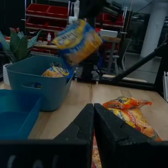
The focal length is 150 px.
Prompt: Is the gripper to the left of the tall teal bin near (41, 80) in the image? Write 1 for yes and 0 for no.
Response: 0

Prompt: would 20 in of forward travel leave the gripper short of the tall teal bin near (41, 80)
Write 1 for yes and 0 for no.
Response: 0

